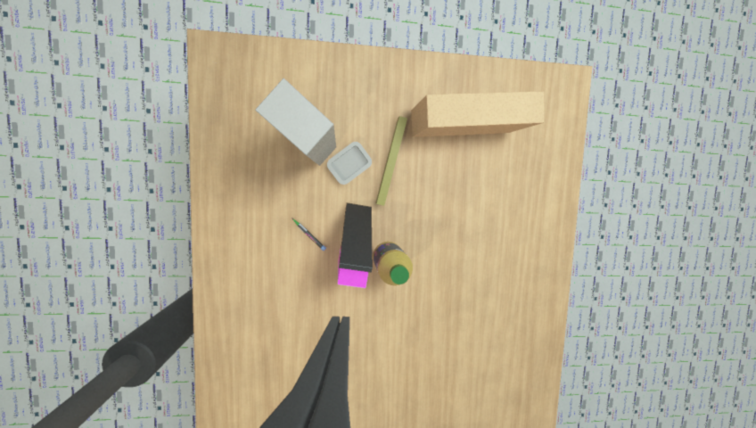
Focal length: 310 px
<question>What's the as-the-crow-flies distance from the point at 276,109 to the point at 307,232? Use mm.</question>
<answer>288</answer>
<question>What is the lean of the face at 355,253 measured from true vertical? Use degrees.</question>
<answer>28</answer>
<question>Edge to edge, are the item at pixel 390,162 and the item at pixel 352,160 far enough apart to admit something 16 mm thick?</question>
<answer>Yep</answer>
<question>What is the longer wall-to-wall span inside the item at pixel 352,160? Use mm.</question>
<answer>60</answer>
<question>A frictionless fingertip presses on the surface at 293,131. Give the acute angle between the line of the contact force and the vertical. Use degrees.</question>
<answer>0</answer>
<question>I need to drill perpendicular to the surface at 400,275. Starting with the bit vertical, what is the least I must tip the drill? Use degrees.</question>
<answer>0</answer>
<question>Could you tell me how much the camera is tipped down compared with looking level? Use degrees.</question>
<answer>81</answer>
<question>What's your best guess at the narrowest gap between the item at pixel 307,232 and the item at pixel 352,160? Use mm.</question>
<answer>106</answer>
